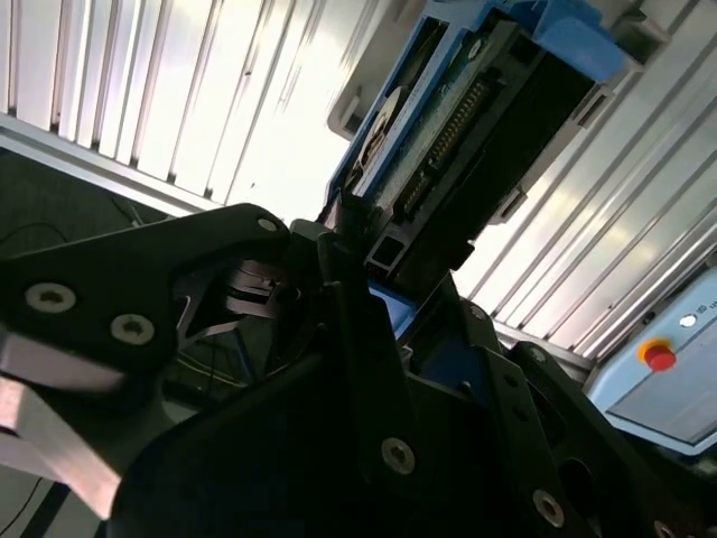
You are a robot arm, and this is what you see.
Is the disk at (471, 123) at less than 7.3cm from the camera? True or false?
False.
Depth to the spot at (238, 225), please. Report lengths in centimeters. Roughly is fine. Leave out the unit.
11
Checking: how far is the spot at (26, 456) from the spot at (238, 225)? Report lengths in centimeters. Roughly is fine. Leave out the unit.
6
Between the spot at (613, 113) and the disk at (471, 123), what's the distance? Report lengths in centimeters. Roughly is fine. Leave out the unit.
38
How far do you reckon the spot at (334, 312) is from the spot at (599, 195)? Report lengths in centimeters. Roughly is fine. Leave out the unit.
45
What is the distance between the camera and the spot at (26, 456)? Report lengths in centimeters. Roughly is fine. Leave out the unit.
8
